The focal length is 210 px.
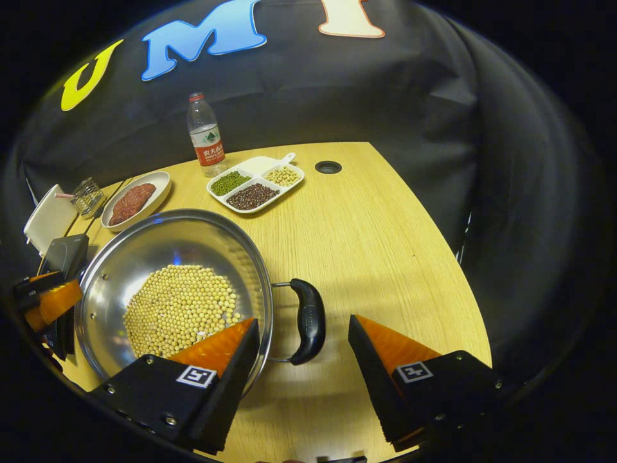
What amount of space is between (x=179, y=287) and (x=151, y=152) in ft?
1.77

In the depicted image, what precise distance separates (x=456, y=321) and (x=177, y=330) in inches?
13.05

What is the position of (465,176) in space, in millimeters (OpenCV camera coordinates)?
(464, -185, 458)

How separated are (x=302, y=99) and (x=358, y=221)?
383 mm

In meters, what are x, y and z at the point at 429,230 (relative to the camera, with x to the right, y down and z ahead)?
(0.186, -0.003, 0.279)

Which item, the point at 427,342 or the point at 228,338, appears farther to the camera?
the point at 427,342

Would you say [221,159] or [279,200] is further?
[221,159]

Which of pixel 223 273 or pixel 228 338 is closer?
pixel 228 338

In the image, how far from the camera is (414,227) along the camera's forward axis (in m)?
0.28

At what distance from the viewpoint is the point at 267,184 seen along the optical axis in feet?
1.17

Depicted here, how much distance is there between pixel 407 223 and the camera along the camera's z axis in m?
0.29

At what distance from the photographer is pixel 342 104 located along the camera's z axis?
16.77 inches

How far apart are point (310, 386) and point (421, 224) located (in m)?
0.29

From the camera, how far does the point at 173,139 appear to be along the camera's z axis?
1.477ft

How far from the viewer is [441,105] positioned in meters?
0.36

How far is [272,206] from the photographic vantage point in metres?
0.33

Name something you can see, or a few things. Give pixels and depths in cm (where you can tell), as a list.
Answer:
- black induction cooktop [60,256]
- steel pot [143,251]: 22.8 cm

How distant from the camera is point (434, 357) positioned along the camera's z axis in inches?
2.91
